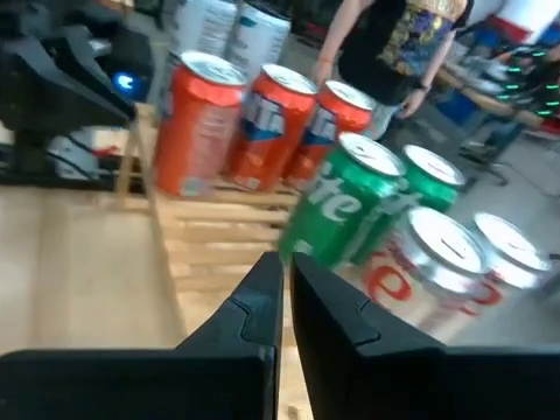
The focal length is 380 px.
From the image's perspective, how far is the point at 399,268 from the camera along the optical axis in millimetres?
232

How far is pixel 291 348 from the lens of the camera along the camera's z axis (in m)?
0.28

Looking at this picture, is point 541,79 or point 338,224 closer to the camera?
point 338,224

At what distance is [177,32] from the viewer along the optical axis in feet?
1.22

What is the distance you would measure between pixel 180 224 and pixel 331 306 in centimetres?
27.6

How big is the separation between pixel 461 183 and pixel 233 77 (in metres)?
0.21

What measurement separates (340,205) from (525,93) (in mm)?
3653

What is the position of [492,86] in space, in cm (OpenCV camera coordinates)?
(171.7, -99.5, 314.0)

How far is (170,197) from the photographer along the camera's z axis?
354 mm

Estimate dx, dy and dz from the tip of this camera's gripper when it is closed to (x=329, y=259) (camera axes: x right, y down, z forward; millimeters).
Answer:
(37, 23, 208)

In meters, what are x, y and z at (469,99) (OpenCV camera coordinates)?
(1.530, -0.893, 3.140)

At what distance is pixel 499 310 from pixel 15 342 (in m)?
0.43

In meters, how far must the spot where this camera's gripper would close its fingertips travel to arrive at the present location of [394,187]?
0.20

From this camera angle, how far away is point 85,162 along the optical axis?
1.799 ft

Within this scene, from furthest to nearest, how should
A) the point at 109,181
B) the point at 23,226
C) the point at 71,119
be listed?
1. the point at 109,181
2. the point at 23,226
3. the point at 71,119

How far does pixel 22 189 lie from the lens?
0.50m

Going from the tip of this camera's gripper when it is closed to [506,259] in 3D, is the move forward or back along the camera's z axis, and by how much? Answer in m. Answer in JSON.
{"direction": "forward", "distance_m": 0.149}

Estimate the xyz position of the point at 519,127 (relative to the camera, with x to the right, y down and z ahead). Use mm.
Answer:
(1972, -678, 3218)

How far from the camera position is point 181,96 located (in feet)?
1.01

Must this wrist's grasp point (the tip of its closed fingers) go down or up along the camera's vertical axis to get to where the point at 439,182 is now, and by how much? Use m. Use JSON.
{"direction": "up", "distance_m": 0.040}

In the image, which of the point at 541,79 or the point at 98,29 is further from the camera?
the point at 541,79

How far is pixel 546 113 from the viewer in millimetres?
3340

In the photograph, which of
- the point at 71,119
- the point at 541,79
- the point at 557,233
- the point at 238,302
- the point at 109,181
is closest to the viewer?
the point at 238,302

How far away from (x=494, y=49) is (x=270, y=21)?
3.92 meters

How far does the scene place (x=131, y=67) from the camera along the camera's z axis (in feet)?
5.73

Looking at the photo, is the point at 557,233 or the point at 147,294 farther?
the point at 557,233
